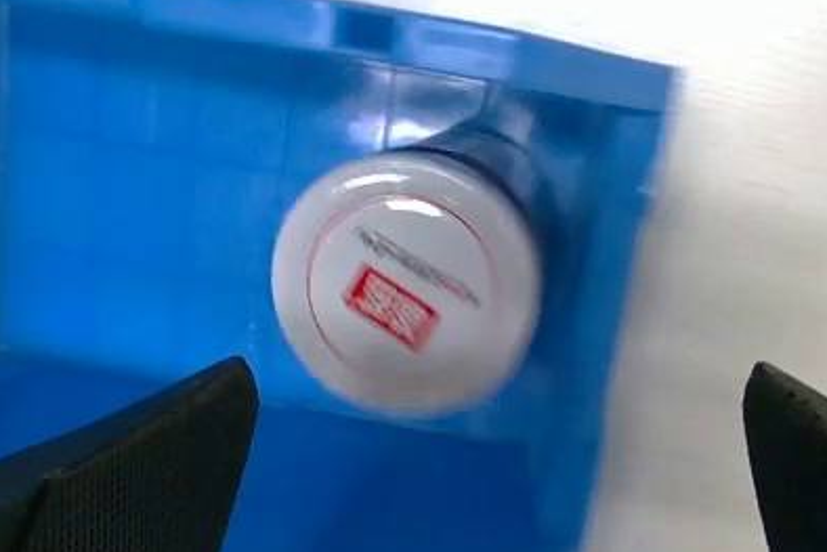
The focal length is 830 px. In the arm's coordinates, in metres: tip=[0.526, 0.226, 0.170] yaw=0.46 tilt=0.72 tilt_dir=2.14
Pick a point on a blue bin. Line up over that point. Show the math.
Blue bin: at (91, 139)
Spot straight below the gripper: (525, 324)
Offset right in the picture ≈ -0.167 m
Offset up in the picture ≈ 0.044 m
Picture right, in the arm's axes = (cos(yaw), sin(yaw)) = (cos(0.46), sin(0.46)) = (0.896, 0.444)
Picture up, in the arm's axes = (-sin(yaw), cos(yaw)) = (-0.444, 0.896)
Move = offset right * picture right + offset up * picture up = -0.167 * (0.896, 0.444) + 0.044 * (-0.444, 0.896) = (-0.169, -0.035) m
New position = tip + move = (0.526, 0.226) + (-0.169, -0.035) = (0.357, 0.191) m
Distance to move = sqrt((-0.169)^2 + (-0.035)^2) = 0.173 m
Already lined up (within 0.02 m)? 0.173 >= 0.02, so no
